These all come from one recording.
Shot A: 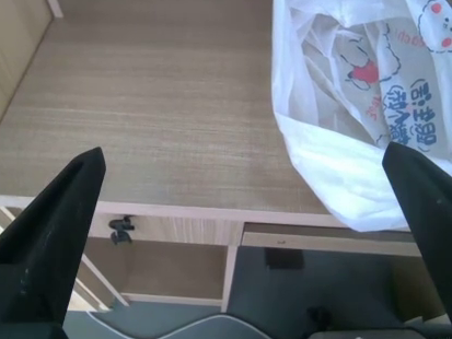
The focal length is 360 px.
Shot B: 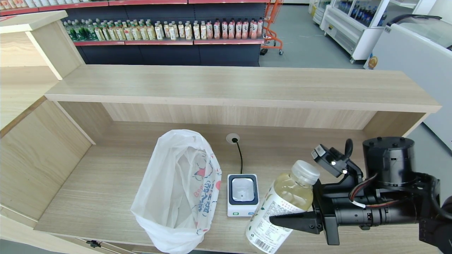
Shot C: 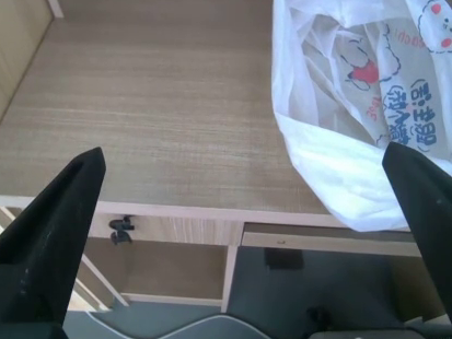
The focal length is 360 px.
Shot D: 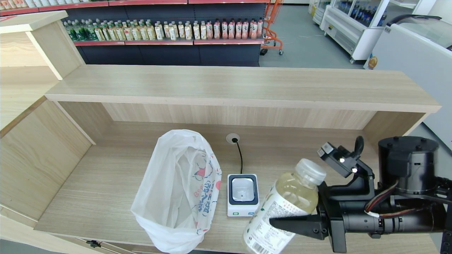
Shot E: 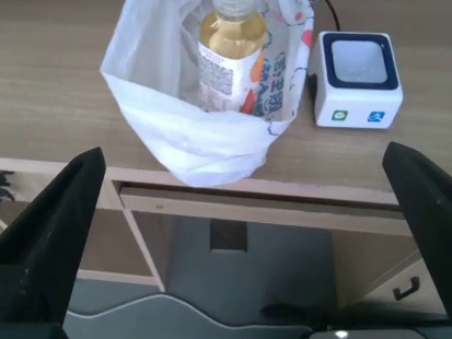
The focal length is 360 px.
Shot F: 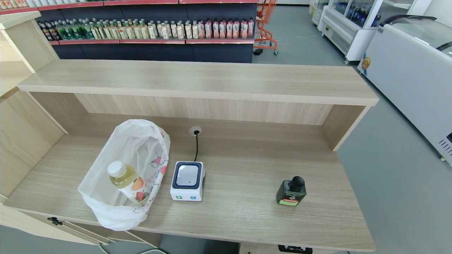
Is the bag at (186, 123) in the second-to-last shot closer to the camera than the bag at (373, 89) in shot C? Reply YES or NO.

YES

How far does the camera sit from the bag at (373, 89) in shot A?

about 50.7cm

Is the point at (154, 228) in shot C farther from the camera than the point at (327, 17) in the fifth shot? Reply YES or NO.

NO

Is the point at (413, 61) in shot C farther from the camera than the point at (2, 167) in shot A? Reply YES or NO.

YES

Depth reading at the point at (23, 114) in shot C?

about 45.8cm

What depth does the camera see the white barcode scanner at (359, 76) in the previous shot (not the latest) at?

about 44.5cm

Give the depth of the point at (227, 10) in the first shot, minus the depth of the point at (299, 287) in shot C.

-46.2cm

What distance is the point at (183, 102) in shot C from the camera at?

about 48.4cm

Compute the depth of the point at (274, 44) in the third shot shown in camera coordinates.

about 39.7cm

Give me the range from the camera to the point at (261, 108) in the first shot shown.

about 48.5cm

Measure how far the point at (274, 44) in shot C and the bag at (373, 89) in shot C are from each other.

about 19.1cm

